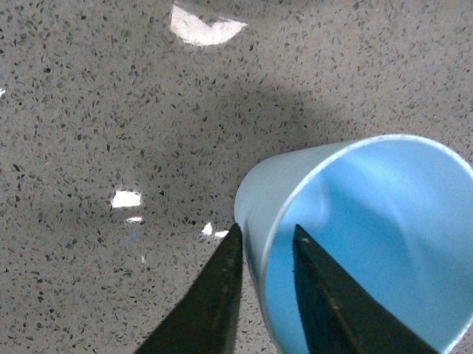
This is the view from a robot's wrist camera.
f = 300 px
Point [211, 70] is 0.0 in above the counter.
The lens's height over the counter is 5.9 in.
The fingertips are 2.2 in off the counter.
